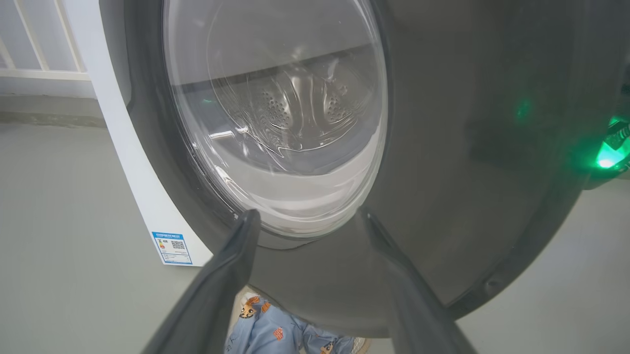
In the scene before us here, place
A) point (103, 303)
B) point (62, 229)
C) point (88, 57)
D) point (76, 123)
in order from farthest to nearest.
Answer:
1. point (76, 123)
2. point (62, 229)
3. point (103, 303)
4. point (88, 57)

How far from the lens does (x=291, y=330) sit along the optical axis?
1.345ft

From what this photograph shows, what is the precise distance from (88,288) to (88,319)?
78mm

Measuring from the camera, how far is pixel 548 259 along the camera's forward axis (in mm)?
725

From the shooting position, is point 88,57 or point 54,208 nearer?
point 88,57

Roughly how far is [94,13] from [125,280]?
536mm

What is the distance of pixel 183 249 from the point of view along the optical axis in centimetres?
53.5

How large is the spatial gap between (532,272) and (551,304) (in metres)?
0.099

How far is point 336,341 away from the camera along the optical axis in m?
0.426

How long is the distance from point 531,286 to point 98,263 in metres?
1.119

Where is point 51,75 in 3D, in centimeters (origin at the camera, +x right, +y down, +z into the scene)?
(-119.9, -44.7, 104.2)

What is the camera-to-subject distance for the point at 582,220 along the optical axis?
3.020 ft

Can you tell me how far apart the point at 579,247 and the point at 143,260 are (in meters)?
1.344

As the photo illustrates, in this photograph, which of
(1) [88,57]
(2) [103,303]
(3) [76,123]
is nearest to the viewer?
(1) [88,57]

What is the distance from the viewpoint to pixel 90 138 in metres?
1.073

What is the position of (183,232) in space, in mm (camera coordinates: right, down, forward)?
(-274, 128, 508)

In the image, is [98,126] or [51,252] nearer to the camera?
[51,252]

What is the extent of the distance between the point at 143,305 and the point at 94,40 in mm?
502

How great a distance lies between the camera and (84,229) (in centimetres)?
64.5

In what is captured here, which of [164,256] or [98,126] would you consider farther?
[98,126]

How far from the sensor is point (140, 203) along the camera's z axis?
18.37 inches

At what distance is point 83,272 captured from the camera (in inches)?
21.37

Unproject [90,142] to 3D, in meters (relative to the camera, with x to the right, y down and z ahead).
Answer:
(-0.987, -0.132, 1.037)
